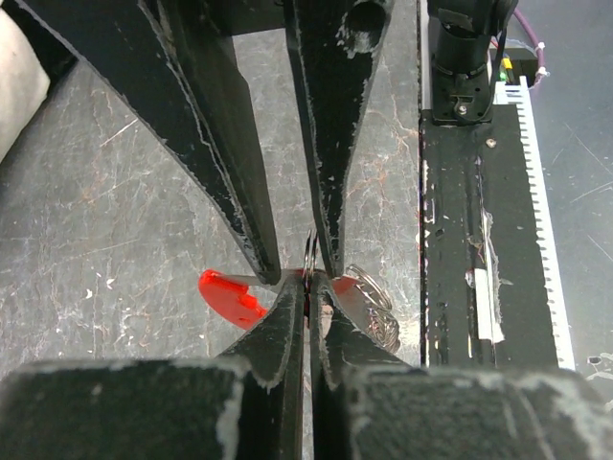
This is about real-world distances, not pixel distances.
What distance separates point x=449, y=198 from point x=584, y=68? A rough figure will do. 26 centimeters.
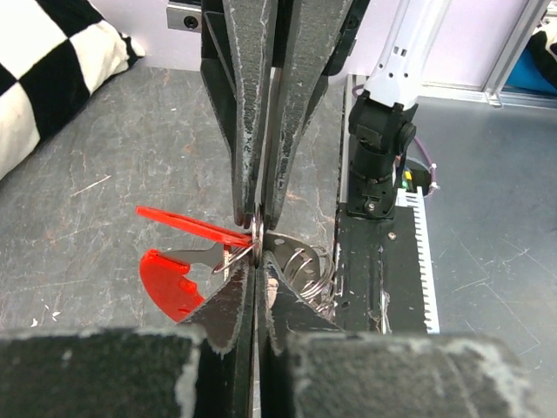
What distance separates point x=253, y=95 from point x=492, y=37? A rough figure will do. 80 centimeters.
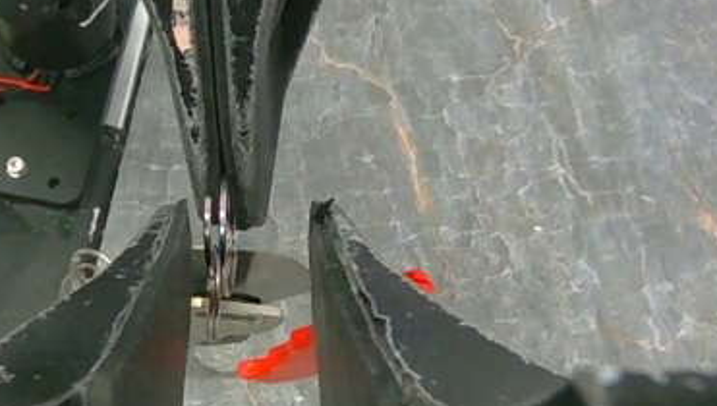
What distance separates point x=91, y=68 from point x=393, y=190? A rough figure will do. 18 centimeters.
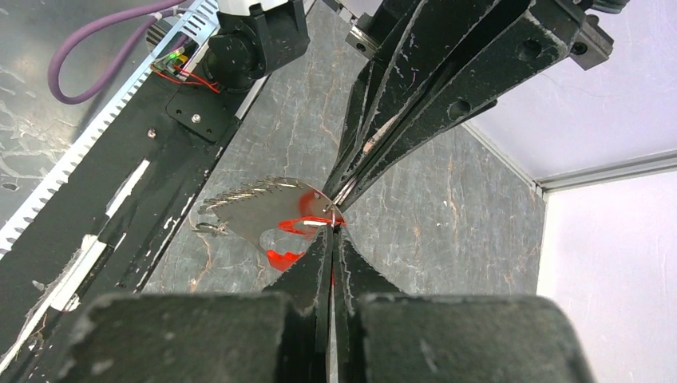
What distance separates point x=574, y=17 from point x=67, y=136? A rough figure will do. 43 centimeters.
